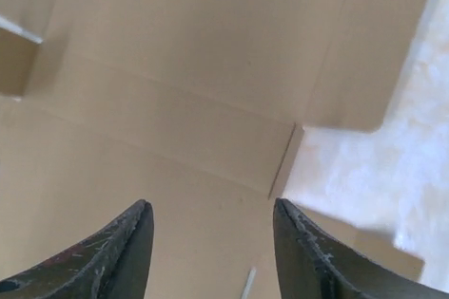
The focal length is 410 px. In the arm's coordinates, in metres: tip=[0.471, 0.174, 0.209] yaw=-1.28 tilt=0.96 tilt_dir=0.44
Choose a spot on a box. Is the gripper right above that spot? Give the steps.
Box: at (224, 28)
Spot straight below the gripper: (264, 192)
Offset right in the image ≈ -0.031 m
Offset up in the image ≈ 0.136 m
Image right, in the arm's axes = (cos(yaw), sin(yaw)) = (cos(-1.28), sin(-1.28)) = (0.287, -0.958)
Image up, in the arm's axes = (-sin(yaw), cos(yaw)) = (0.958, 0.287)
Move = offset right · image right + offset up · image up = -0.031 · (0.287, -0.958) + 0.136 · (0.958, 0.287) = (0.121, 0.069) m
Target = tip + move = (0.471, 0.174) + (0.121, 0.069) = (0.592, 0.243) m
Distance to move = √(0.121² + 0.069²) = 0.139 m
Lined up (within 0.02 m)? 0.139 ≥ 0.02, so no
